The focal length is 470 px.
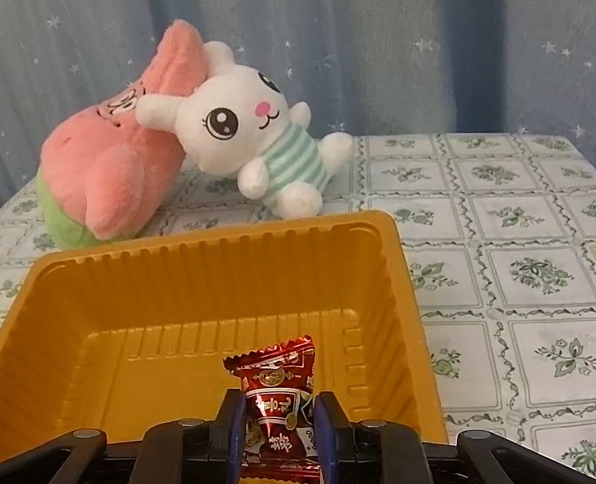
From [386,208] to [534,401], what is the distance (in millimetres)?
243

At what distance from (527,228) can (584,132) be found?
0.987 ft

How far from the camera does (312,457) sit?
122 millimetres

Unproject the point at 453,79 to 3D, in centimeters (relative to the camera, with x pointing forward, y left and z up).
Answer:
(55.7, -19.6, 20.9)

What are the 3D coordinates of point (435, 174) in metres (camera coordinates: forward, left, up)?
(0.503, -0.150, 0.076)

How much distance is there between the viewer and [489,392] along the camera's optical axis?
0.272 meters

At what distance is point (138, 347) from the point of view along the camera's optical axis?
0.339 metres

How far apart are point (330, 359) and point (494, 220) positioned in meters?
0.221

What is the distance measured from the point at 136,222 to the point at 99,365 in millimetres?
128

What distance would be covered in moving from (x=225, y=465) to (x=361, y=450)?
29 millimetres

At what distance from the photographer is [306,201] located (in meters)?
0.418

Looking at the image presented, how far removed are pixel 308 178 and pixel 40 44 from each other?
0.702 m

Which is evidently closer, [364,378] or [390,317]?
[390,317]

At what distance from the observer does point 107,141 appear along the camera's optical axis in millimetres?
405

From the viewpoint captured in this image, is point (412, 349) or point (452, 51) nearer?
point (412, 349)

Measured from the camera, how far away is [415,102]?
1.898 feet

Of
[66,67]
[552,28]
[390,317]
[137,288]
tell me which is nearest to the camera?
[390,317]

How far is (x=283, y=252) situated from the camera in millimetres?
324

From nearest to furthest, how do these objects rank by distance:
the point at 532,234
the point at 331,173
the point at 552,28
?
1. the point at 532,234
2. the point at 331,173
3. the point at 552,28

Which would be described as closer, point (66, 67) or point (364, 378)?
point (364, 378)

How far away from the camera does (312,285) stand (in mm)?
334

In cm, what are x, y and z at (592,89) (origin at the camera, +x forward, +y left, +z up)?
(53.7, -40.1, 21.7)

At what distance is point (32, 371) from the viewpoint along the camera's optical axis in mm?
286
